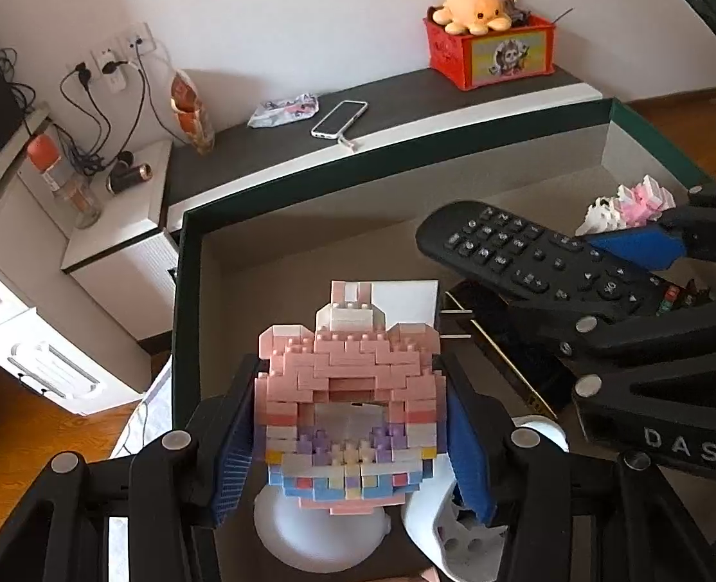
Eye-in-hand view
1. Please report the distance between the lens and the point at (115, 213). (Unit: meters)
0.795 m.
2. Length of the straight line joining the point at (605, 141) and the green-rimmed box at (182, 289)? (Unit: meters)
0.270 m.
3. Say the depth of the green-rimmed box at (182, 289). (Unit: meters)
0.166 m.
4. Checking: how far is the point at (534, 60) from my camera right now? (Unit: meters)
0.875 m.
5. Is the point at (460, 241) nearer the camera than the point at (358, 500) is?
No.
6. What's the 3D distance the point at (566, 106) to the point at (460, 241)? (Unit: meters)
0.123 m.
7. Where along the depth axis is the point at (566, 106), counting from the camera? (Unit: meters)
0.195 m.
